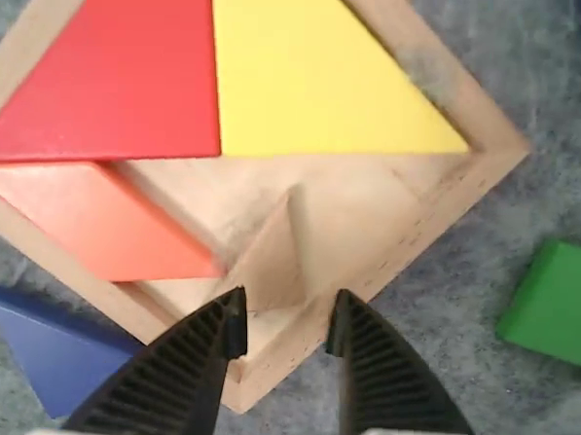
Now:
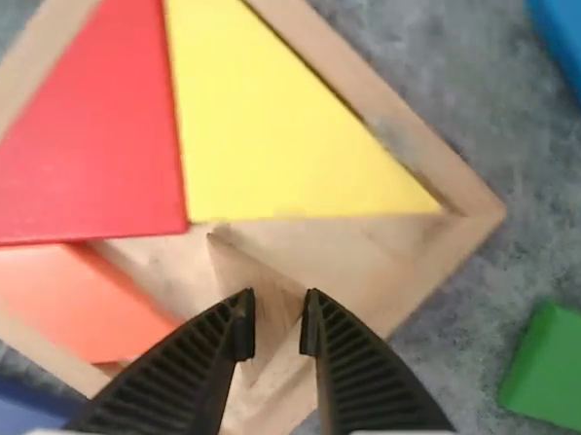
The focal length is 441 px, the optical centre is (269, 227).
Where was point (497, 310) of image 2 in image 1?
[502, 246]
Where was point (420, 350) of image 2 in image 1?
[424, 283]
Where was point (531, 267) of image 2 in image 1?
[538, 204]
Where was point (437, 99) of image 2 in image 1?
[460, 30]
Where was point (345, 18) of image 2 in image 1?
out of view
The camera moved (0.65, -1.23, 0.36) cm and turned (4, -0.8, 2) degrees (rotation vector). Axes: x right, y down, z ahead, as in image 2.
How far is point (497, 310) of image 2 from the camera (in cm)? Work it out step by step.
In image 1: (502, 246)
Lens distortion: small
With the camera's turn undone = (502, 246) rotated by (-4, 0.8, -2) degrees = (512, 269)
Parallax in y = 269 - 310 = -41 px
Pixels from centre = 269 - 227 = 42 px
Depth = (focal length * move down - pixels from centre * move ahead) / parallax = (441 * (-1.23) - 42 * 0.36) / (-41) = (-542.43 - 15.12) / (-41) = -557.55 / (-41) = 13.6 cm
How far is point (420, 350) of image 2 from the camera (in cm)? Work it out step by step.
In image 1: (424, 283)
Lens distortion: small
With the camera's turn undone = (424, 283) rotated by (-4, 0.8, -2) degrees = (435, 309)
Parallax in y = 309 - 350 = -41 px
Pixels from centre = 309 - 227 = 82 px
Depth = (focal length * move down - pixels from centre * move ahead) / parallax = (441 * (-1.23) - 82 * 0.36) / (-41) = (-542.43 - 29.52) / (-41) = -571.95 / (-41) = 14.0 cm
